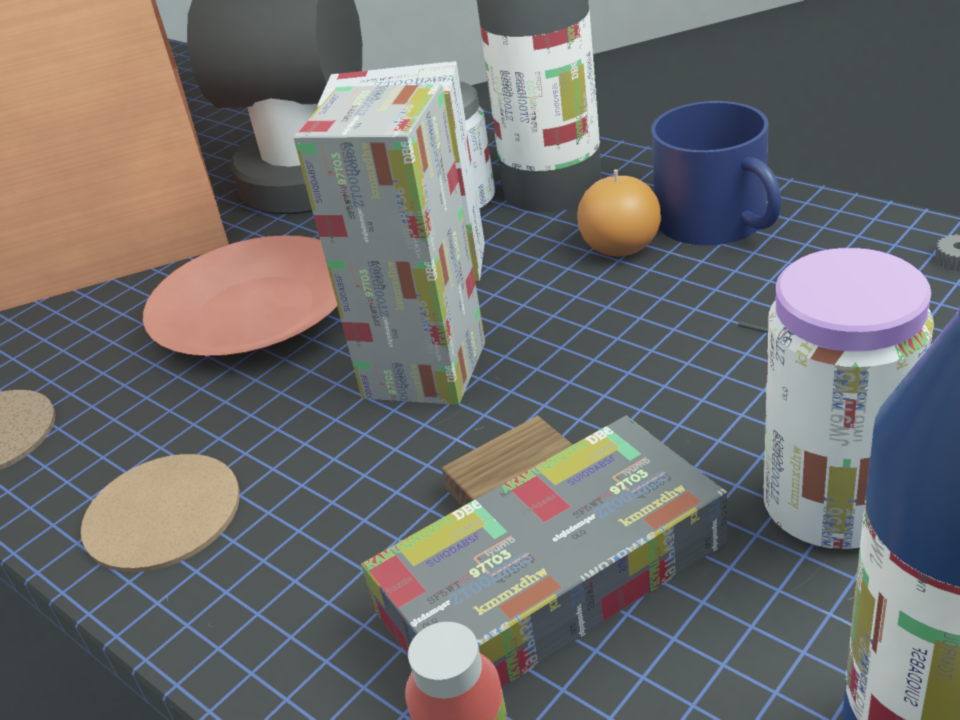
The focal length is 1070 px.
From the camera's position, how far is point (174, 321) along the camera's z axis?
0.840 m

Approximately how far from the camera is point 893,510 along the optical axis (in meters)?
0.376

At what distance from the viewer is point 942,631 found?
38.7cm

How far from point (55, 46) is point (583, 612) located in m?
0.586

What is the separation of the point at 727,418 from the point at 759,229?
0.666ft

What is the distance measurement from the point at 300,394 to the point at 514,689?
0.981 feet

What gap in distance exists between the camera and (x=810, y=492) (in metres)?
0.560

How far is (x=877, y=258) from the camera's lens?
0.535 m

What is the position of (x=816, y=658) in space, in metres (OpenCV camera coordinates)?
(0.166, 0.147, 0.531)

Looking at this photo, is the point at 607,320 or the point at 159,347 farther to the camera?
the point at 159,347

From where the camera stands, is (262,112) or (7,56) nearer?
(7,56)

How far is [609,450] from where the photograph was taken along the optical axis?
24.04 inches

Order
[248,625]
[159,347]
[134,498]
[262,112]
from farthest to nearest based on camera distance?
1. [262,112]
2. [159,347]
3. [134,498]
4. [248,625]

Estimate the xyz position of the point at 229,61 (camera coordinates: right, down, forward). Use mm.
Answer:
(-213, -254, 914)

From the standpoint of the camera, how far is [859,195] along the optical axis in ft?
2.858

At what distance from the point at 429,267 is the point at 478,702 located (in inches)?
11.32

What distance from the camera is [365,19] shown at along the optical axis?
305.0 cm

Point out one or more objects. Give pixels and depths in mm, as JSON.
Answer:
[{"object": "coaster", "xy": [160, 513], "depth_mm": 675}, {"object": "jar", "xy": [835, 383], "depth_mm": 511}]
